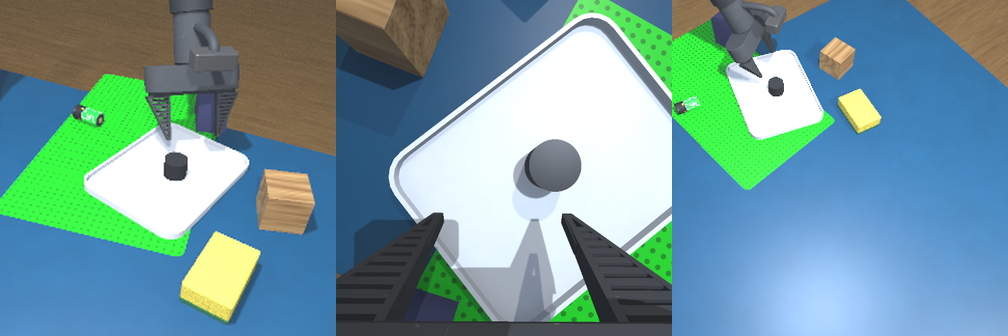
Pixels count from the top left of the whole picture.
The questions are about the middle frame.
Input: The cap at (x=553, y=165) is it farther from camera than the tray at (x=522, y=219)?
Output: no
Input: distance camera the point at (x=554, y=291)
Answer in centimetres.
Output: approximately 16.5 cm
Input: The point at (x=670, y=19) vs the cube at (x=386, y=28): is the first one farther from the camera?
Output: yes
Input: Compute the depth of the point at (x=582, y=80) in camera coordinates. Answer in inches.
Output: approximately 6.7 in
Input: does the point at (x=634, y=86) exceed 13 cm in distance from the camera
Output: yes
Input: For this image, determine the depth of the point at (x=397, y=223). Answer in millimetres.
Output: approximately 169 mm
